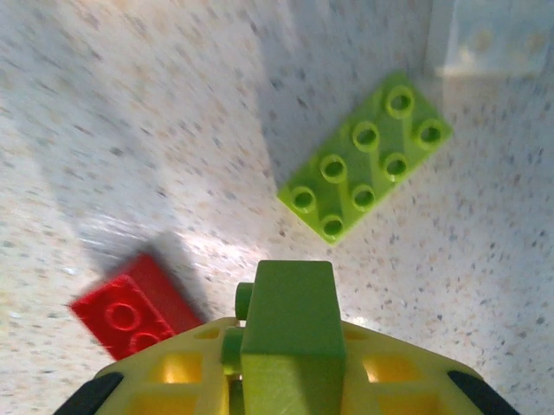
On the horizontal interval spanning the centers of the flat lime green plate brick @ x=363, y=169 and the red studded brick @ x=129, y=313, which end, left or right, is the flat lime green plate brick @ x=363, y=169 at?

right

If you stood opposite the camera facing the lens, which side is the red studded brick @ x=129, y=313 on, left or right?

right

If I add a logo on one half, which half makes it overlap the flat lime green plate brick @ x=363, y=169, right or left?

right

